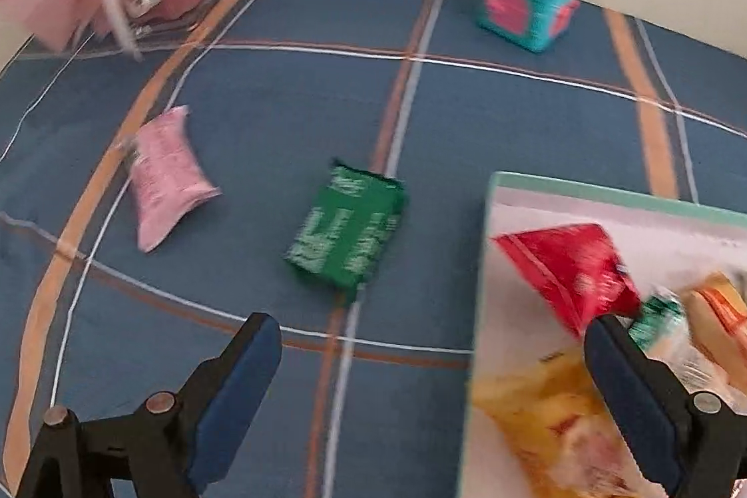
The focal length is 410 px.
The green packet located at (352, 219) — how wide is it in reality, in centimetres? roughly 4.5 centimetres
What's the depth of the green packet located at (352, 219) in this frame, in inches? roughly 8.8 inches
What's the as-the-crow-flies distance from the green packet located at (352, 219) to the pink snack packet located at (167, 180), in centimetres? roughly 12.1 centimetres
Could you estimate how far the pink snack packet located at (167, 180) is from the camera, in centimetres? roughly 21.3 centimetres
